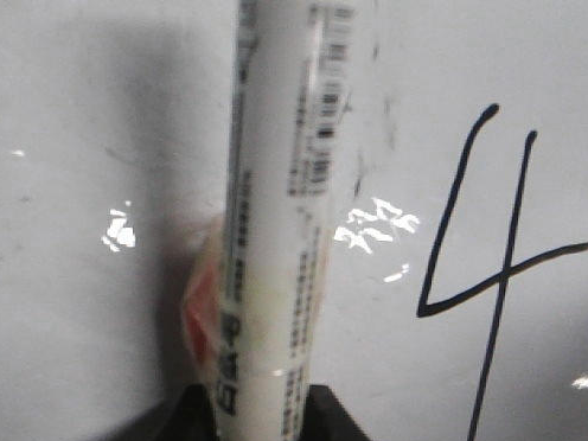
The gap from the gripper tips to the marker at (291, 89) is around 6.8 centimetres.
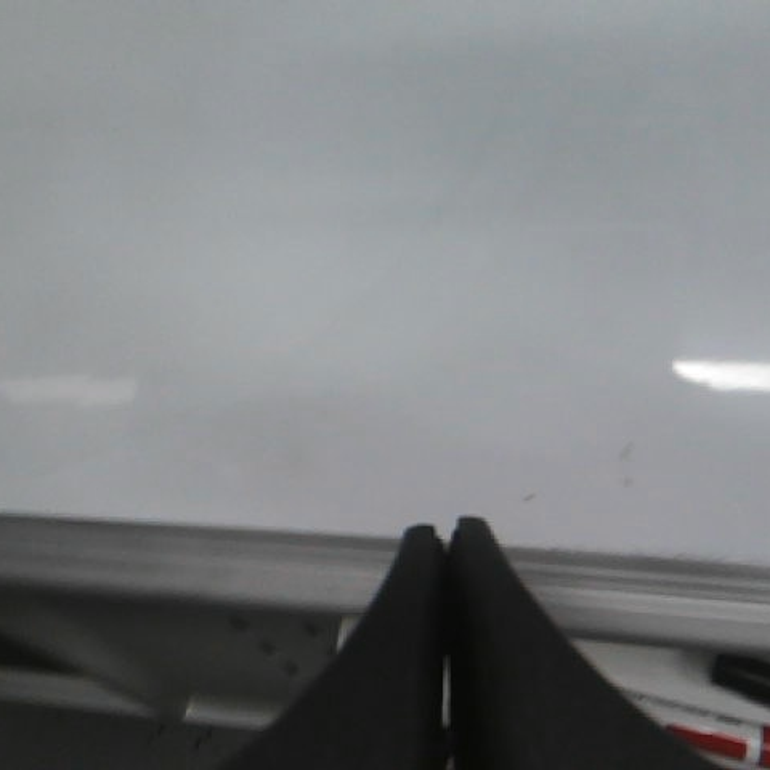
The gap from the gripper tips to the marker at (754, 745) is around 23.7 centimetres.
